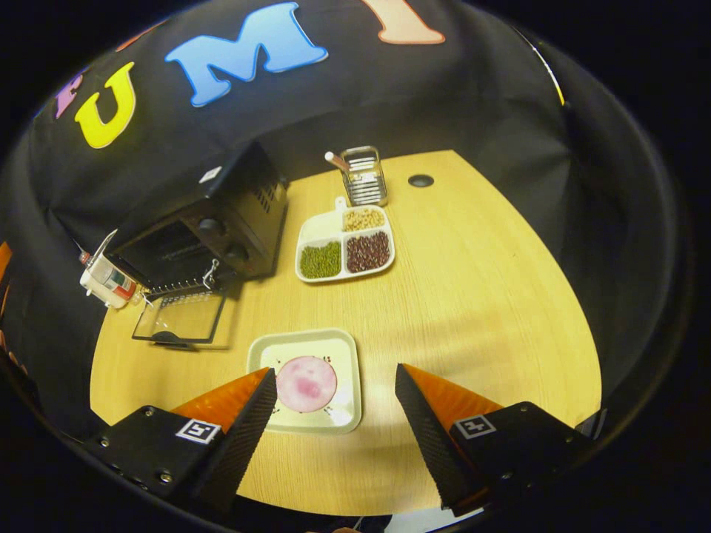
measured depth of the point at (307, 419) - 22.1 cm
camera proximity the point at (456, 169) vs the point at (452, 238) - The point at (452, 238)
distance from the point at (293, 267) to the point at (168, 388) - 35.6 cm
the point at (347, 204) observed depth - 45.9 cm
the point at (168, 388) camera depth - 27.1 cm
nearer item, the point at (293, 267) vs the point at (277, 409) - The point at (277, 409)
